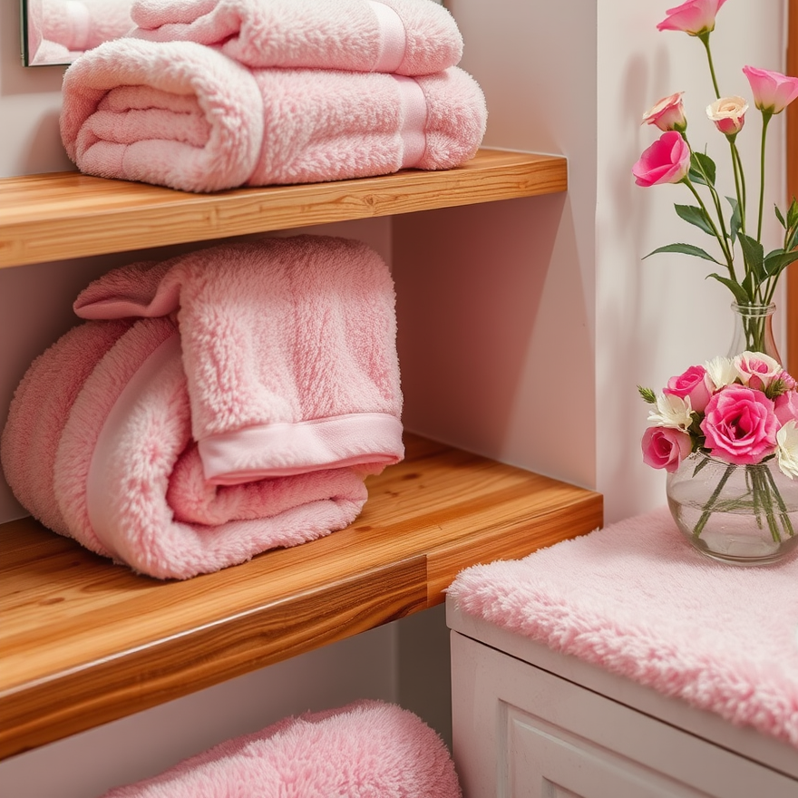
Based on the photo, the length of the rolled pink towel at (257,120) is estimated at 0.30 m.
